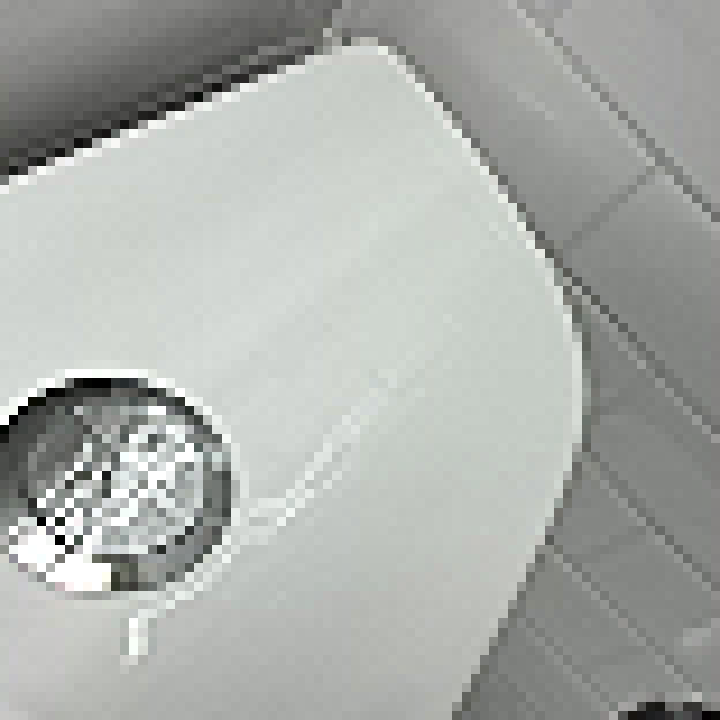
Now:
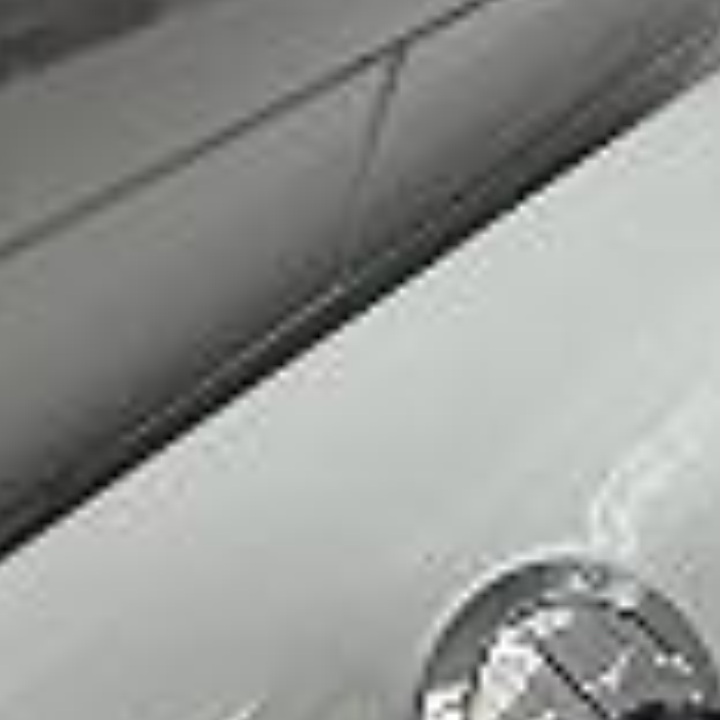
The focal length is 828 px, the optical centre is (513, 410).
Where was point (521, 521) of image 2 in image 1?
[83, 353]
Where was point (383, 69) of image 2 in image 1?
out of view
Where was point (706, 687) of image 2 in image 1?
[219, 467]
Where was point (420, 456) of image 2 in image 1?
[0, 303]
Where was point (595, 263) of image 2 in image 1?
[166, 186]
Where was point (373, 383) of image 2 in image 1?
out of view
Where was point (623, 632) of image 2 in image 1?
[158, 429]
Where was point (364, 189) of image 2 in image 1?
out of view
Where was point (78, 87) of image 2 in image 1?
out of view
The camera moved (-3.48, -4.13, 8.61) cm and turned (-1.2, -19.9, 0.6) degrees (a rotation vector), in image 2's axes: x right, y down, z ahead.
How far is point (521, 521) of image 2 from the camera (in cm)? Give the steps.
Match in image 1: (83, 353)
Lens distortion: small
Corrected for the turn = (83, 353) rotated by (1.2, 19.9, -0.6) degrees = (402, 345)
Parallax in y = 345 - 521 = -176 px
Pixels from centre = 345 - 410 = -65 px
Depth = (focal length * move down - pixels from centre * move ahead) / parallax = (828 * (-4.13) - (-65) * 8.61) / (-176) = (-3419.64 - (-559.65)) / (-176) = -2859.99 / (-176) = 16.2 cm
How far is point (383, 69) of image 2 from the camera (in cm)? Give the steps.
Match in image 1: out of view, so can't triangulate
Depth by eye: about 15.1 cm
